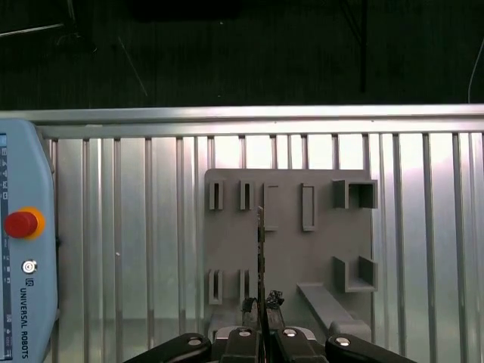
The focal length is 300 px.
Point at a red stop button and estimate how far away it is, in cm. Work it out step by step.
Pixel: (20, 223)
Opposite edges: (21, 211), (21, 237)
Apparent size = 237 - 211 = 26 px
Actual size ≈ 2.9 cm
Distance from the camera = focal length · actual size / apparent size = 300 · 2.9 / 26 = 33.5 cm
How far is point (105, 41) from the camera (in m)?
1.18
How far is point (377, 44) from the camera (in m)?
1.19
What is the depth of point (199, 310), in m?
0.37
